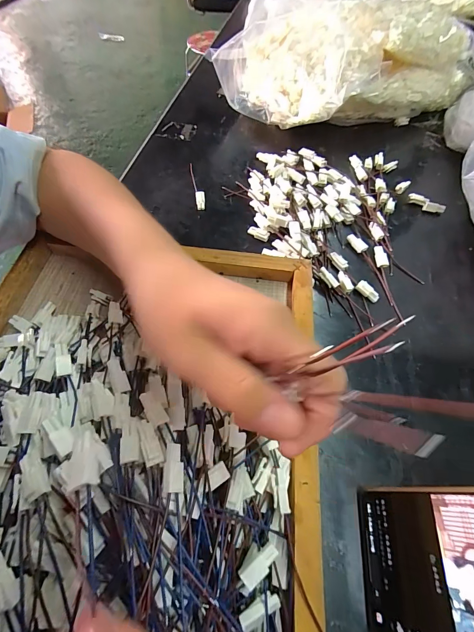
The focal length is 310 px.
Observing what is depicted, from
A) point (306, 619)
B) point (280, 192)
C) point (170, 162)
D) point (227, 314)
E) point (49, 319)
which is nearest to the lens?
point (227, 314)

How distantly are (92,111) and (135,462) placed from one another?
2827mm

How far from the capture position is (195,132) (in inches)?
19.28

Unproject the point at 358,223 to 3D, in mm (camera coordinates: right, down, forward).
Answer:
(155, -118, 395)

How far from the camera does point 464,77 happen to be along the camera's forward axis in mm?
535

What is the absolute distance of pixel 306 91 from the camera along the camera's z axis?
0.455m

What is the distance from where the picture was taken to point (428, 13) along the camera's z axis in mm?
471

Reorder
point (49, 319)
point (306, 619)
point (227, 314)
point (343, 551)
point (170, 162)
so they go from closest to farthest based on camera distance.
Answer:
1. point (227, 314)
2. point (306, 619)
3. point (343, 551)
4. point (49, 319)
5. point (170, 162)

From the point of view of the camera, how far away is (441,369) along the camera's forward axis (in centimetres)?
30.8

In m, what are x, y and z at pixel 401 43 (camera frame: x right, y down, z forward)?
(0.246, -0.407, 0.450)

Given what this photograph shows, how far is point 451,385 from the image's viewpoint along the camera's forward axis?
302 millimetres

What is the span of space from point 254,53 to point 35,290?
543mm

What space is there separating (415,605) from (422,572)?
0.018 metres

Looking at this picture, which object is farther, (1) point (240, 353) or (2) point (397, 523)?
(2) point (397, 523)

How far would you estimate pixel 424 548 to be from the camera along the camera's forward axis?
0.185 meters

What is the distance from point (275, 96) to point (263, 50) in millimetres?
125

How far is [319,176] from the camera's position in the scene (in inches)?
16.84

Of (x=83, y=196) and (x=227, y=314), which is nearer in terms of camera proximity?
(x=227, y=314)

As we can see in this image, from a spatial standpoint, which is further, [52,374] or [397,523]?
[52,374]

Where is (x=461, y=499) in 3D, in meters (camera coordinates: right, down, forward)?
(0.116, 0.094, 0.170)

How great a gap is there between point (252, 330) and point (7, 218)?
0.869ft

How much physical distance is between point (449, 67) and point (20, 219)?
0.669 meters

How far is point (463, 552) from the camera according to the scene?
0.164 metres
